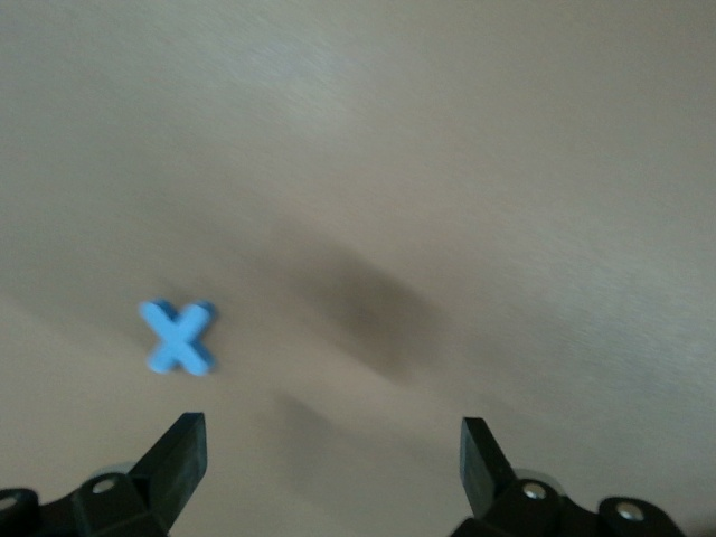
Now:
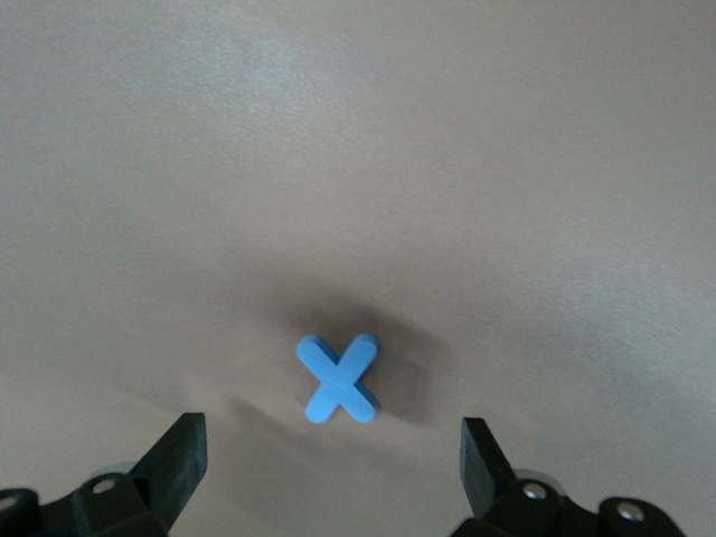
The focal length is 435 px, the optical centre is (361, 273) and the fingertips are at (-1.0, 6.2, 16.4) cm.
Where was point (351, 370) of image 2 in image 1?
[187, 330]
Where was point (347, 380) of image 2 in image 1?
[183, 339]
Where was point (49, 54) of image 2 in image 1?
out of view
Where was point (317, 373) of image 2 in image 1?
[155, 330]
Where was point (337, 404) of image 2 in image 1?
[173, 358]
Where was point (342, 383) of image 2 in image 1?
[177, 340]
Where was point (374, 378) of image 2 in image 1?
[212, 339]
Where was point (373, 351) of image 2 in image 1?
[204, 315]
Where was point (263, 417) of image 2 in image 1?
[117, 366]
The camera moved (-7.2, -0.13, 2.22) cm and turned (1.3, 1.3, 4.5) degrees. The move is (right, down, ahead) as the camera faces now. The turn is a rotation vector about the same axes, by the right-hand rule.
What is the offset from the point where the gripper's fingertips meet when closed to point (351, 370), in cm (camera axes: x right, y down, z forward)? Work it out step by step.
Match in image 1: (187, 330)
Lens distortion: small
Without the rotation = (187, 330) rotated by (-1.3, -1.3, -4.5) degrees = (180, 355)
Shift in x = 180 - 351 = -171 px
Pixels from centre = 180 - 361 = -181 px
Depth = (focal length · move right - pixels from centre · move ahead) / shift = (435 · (-7.2) - (-181) · 2.22) / (-171) = (-3132 - (-401.82)) / (-171) = -2730.18 / (-171) = 16.0 cm
Right of the camera = (x - centre x) · depth / focal length = (351 - 361) · 16.0 / 435 = -0.4 cm
Down from the camera = (y - centre y) · depth / focal length = (370 - 273) · 16.0 / 435 = 3.6 cm
Offset = (right, down, depth) - fingertips = (-0.4, 3.6, 16.0) - (-1.0, 6.2, 16.4) = (0.6, -2.6, -0.4) cm
Between the fingers? no
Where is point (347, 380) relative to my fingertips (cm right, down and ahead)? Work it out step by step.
Match in image 1: (183, 339)
Lens distortion: small
Without the rotation = (183, 339) rotated by (-1.3, -1.3, -4.5) degrees = (177, 364)
Shift in x = 177 - 347 = -170 px
Pixels from centre = 177 - 361 = -184 px
Depth = (focal length · move right - pixels from centre · move ahead) / shift = (435 · (-7.2) - (-184) · 2.22) / (-170) = (-3132 - (-408.48)) / (-170) = -2723.52 / (-170) = 16.0 cm
Right of the camera = (x - centre x) · depth / focal length = (347 - 361) · 16.0 / 435 = -0.5 cm
Down from the camera = (y - centre y) · depth / focal length = (380 - 273) · 16.0 / 435 = 3.9 cm
Offset = (right, down, depth) - fingertips = (-0.5, 3.9, 16.0) - (-1.0, 6.2, 16.4) = (0.5, -2.3, -0.4) cm
Between the fingers? no
